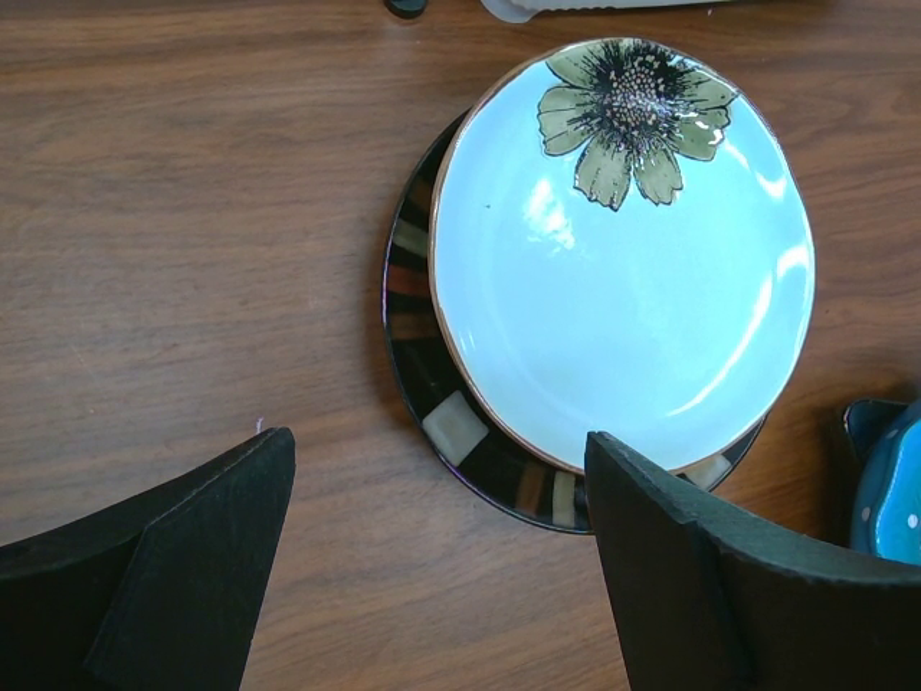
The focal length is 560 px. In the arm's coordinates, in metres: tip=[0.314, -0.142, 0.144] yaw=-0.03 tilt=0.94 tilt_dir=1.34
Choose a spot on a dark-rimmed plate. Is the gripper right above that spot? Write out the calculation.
Dark-rimmed plate: pixel (418, 331)
Going straight down, the gripper lands at: (377, 418)
Gap right in the image ≈ 0.013 m
Gap up in the image ≈ 0.038 m
Image right, in the arm's axes = (cos(yaw), sin(yaw)) = (cos(-0.03), sin(-0.03)) = (1.000, -0.030)
Image up, in the arm's axes = (-sin(yaw), cos(yaw)) = (0.030, 1.000)
Move = gap right · image right + gap up · image up = 0.013 · (1.000, -0.030) + 0.038 · (0.030, 1.000) = (0.014, 0.038) m
Target = tip + move = (0.314, -0.142) + (0.014, 0.038) = (0.328, -0.104) m
Length of the move = √(0.014² + 0.038²) = 0.040 m
Lined up (within 0.02 m)? 0.040 ≥ 0.02, so no
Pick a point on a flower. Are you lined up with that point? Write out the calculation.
Flower: pixel (631, 104)
Going straight down, the gripper lands at: (377, 418)
Gap right in the image ≈ 0.108 m
Gap up in the image ≈ 0.145 m
Image right, in the arm's axes = (cos(yaw), sin(yaw)) = (cos(-0.03), sin(-0.03)) = (1.000, -0.030)
Image up, in the arm's axes = (-sin(yaw), cos(yaw)) = (0.030, 1.000)
Move = gap right · image right + gap up · image up = 0.108 · (1.000, -0.030) + 0.145 · (0.030, 1.000) = (0.112, 0.142) m
Target = tip + move = (0.314, -0.142) + (0.112, 0.142) = (0.426, 0.000) m
Length of the move = √(0.112² + 0.142²) = 0.181 m
Lined up (within 0.02 m)? 0.181 ≥ 0.02, so no
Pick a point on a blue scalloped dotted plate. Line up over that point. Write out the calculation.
Blue scalloped dotted plate: pixel (890, 497)
Going straight down, the gripper lands at: (377, 418)
Gap right in the image ≈ 0.259 m
Gap up in the image ≈ -0.042 m
Image right, in the arm's axes = (cos(yaw), sin(yaw)) = (cos(-0.03), sin(-0.03)) = (1.000, -0.030)
Image up, in the arm's axes = (-sin(yaw), cos(yaw)) = (0.030, 1.000)
Move = gap right · image right + gap up · image up = 0.259 · (1.000, -0.030) + (-0.042) · (0.030, 1.000) = (0.258, -0.050) m
Target = tip + move = (0.314, -0.142) + (0.258, -0.050) = (0.572, -0.192) m
Length of the move = √(0.258² + (-0.050)²) = 0.263 m
Lined up before moving (within 0.02 m)? 0.263 ≥ 0.02, so no
